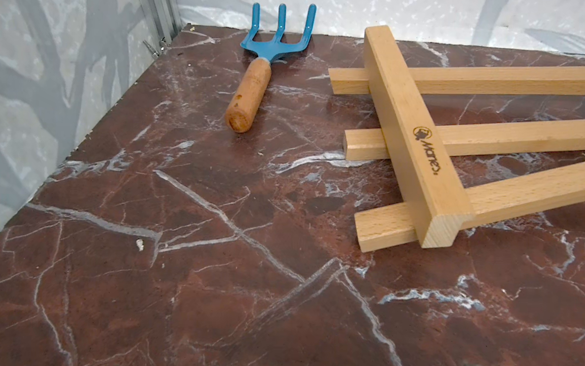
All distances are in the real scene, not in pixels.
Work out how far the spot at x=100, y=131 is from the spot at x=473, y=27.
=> About 40.4 cm, straight-line.
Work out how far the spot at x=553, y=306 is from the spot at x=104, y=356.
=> About 23.7 cm, straight-line.
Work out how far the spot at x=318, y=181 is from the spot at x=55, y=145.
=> About 26.5 cm, straight-line.
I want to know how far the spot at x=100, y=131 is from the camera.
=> 28.2 cm or so.
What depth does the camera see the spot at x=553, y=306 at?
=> Estimated at 17.6 cm.
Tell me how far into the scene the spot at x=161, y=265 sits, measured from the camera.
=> 19.7 cm from the camera.
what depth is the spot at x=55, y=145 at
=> Roughly 32.1 cm from the viewpoint.
